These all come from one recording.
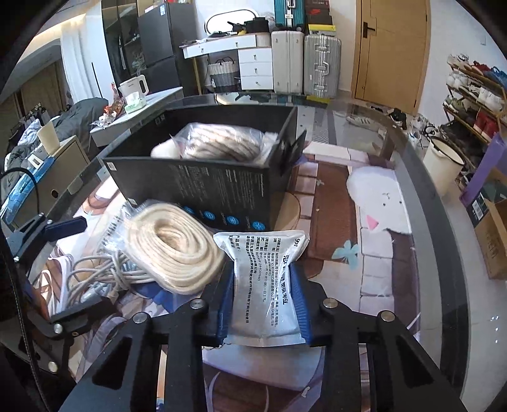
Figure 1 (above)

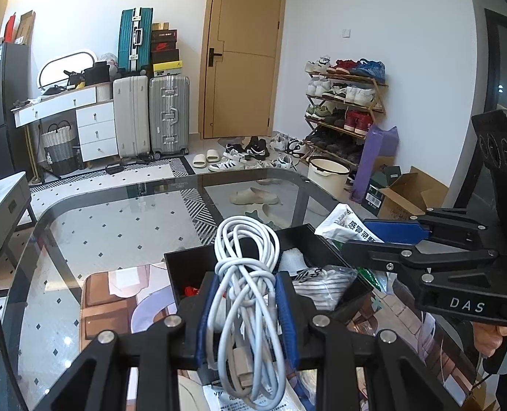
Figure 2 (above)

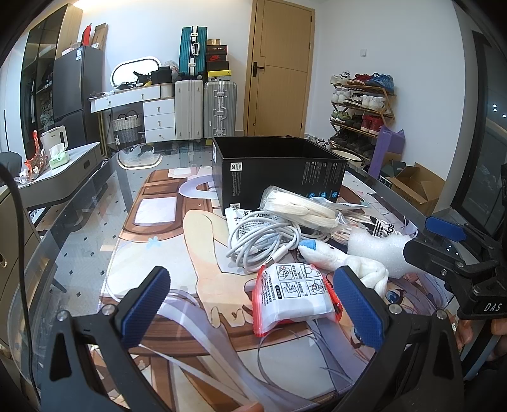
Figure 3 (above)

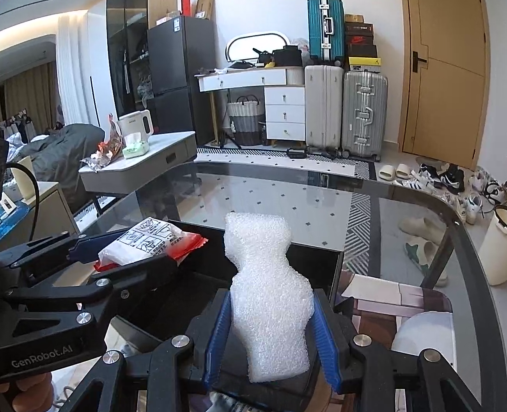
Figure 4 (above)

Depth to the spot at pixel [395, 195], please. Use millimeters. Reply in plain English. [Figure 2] Its depth is about 1146 mm.
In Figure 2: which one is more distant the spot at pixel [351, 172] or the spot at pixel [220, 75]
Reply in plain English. The spot at pixel [220, 75] is the farther one.
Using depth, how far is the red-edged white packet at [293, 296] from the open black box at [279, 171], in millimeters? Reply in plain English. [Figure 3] 142 mm
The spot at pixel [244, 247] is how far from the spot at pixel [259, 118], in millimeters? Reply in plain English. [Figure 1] Looks like 148 mm.
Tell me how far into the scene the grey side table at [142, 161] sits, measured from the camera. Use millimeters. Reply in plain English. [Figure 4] It's 1071 mm away.
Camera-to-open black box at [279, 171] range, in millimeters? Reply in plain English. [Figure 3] Somewhere near 220 mm.
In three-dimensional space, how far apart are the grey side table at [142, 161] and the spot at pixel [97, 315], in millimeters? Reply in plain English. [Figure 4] It comes to 1131 mm.
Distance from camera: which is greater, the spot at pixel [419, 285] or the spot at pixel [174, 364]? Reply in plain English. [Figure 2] The spot at pixel [419, 285] sits farther back.
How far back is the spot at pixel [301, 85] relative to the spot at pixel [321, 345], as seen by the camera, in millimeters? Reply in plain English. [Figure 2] It's 2090 mm deeper.
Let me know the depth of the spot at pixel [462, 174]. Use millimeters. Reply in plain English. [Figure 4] It's about 1311 mm away.
